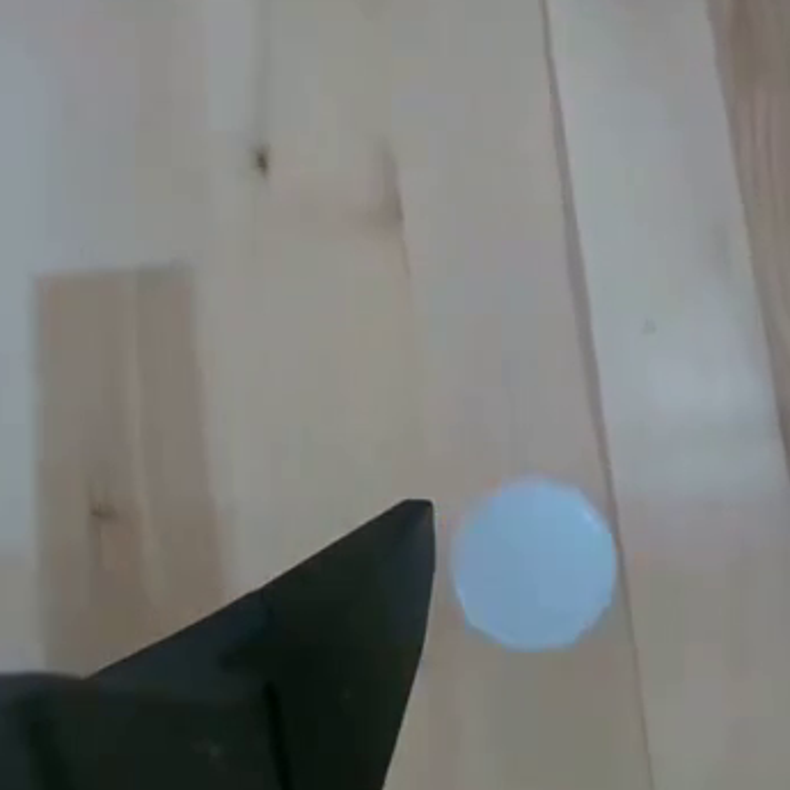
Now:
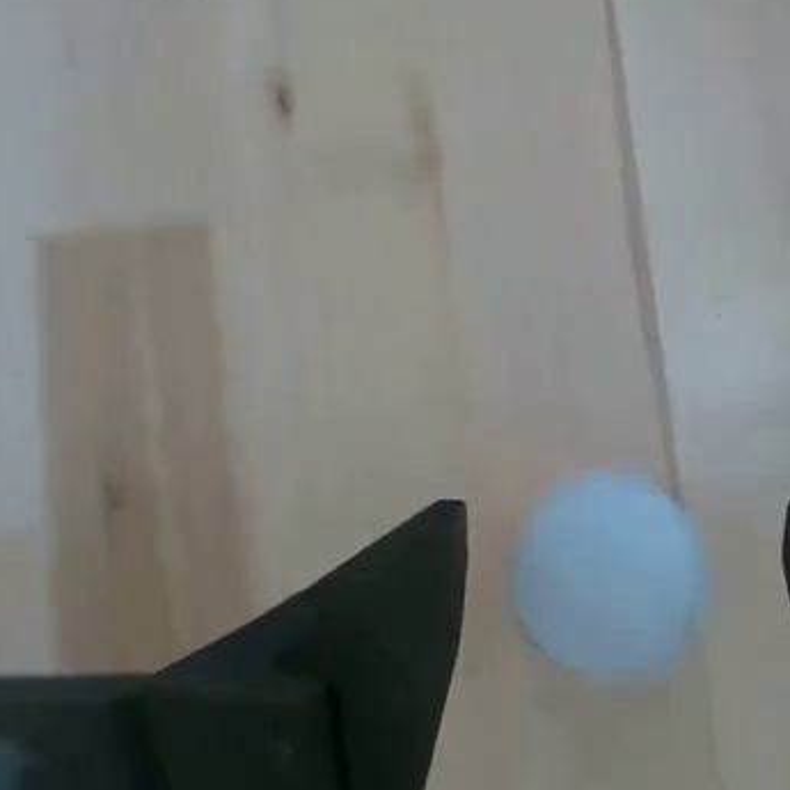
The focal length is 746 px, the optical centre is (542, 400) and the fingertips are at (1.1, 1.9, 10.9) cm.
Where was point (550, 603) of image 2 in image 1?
[485, 586]
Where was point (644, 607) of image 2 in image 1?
[565, 590]
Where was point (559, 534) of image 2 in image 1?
[495, 535]
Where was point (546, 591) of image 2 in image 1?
[481, 576]
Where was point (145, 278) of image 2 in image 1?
[132, 315]
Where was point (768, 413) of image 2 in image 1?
[692, 432]
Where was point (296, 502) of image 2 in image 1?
[269, 517]
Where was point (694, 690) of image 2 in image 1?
[625, 679]
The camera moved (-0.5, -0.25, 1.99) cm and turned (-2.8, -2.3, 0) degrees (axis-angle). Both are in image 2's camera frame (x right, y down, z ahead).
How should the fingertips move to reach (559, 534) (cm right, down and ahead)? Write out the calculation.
Same point in image 1: (495, 535)
Lens distortion: small
With the camera's turn undone = (495, 535) rotated by (2.8, 2.3, 0) degrees = (525, 497)
Shift in y = 497 - 534 = -37 px
Pixels from centre = 497 - 400 = 97 px
Depth = (focal length * move down - pixels from centre * move ahead) / shift = (746 * (-0.25) - 97 * 1.99) / (-37) = (-186.5 - 193.03) / (-37) = -379.53 / (-37) = 10.3 cm
Right of the camera = (x - centre x) * depth / focal length = (559 - 542) * 10.3 / 746 = 0.2 cm
Down from the camera = (y - centre y) * depth / focal length = (534 - 400) * 10.3 / 746 = 1.9 cm
From the fingertips = (right, down, depth) - fingertips = (0.2, 1.9, 10.3) - (1.1, 1.9, 10.9) = (-0.9, 0.0, -0.6) cm
Between the fingers? yes
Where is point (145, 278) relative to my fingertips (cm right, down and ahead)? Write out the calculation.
Same point in image 1: (132, 315)
Lens distortion: small
With the camera's turn undone = (132, 315) rotated by (2.8, 2.3, 0) degrees = (168, 280)
Shift in x = 168 - 145 = 23 px
Pixels from centre = 168 - 542 = -374 px
Depth = (focal length * move right - pixels from centre * move ahead) / shift = (746 * (-0.5) - (-374) * 1.99) / 23 = (-373 - (-744.26)) / 23 = 371.26 / 23 = 16.1 cm
Right of the camera = (x - centre x) * depth / focal length = (145 - 542) * 16.1 / 746 = -8.6 cm
Down from the camera = (y - centre y) * depth / focal length = (278 - 400) * 16.1 / 746 = -2.6 cm
From the fingertips = (right, down, depth) - fingertips = (-8.6, -2.6, 16.1) - (1.1, 1.9, 10.9) = (-9.7, -4.5, 5.2) cm
Between the fingers? no
